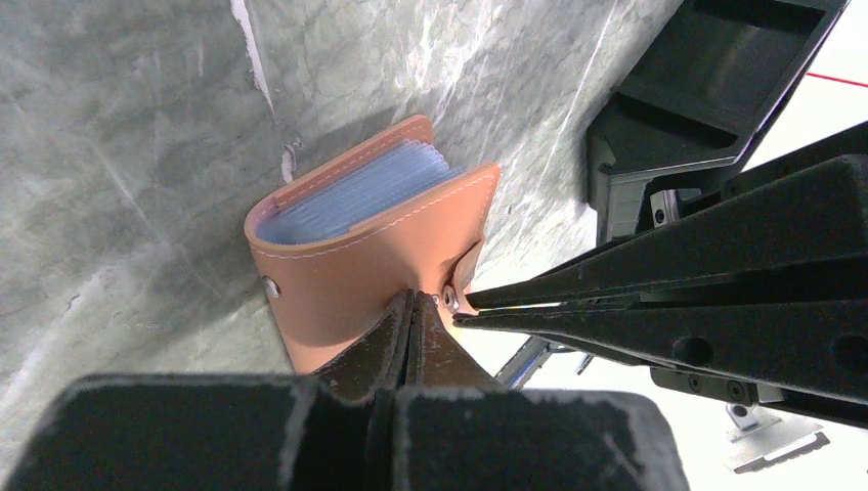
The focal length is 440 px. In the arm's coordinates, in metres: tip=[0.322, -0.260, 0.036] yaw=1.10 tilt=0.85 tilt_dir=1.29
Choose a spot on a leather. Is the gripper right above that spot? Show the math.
Leather: at (339, 276)
Spot straight below the gripper: (359, 260)
Offset right in the image ≈ -0.025 m
Offset up in the image ≈ 0.029 m (measured in the arm's xy plane; from this camera angle, the point appears below the landing spot)
Image right, in the arm's axes = (cos(yaw), sin(yaw)) = (cos(1.10), sin(1.10)) = (0.454, 0.891)
Image up, in the arm's axes = (-sin(yaw), cos(yaw)) = (-0.891, 0.454)
Move = offset right * image right + offset up * image up = -0.025 * (0.454, 0.891) + 0.029 * (-0.891, 0.454) = (-0.037, -0.009) m
Goal = tip + move = (0.322, -0.260) + (-0.037, -0.009) = (0.285, -0.269) m
Length of the move = sqrt((-0.037)^2 + (-0.009)^2) = 0.038 m
Lined up (within 0.02 m)? 0.038 >= 0.02, so no
